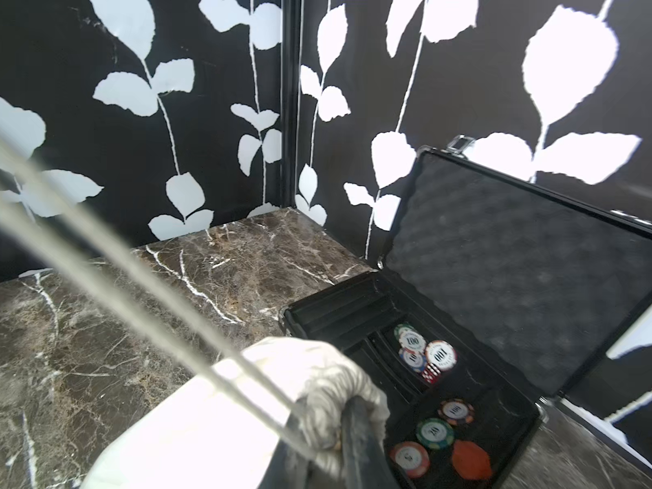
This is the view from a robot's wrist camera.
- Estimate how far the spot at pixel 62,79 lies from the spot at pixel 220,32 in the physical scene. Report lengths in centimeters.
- ~26.7 centimetres
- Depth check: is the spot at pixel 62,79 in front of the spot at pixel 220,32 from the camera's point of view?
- yes
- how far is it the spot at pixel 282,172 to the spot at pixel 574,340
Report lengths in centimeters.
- ~65.3 centimetres
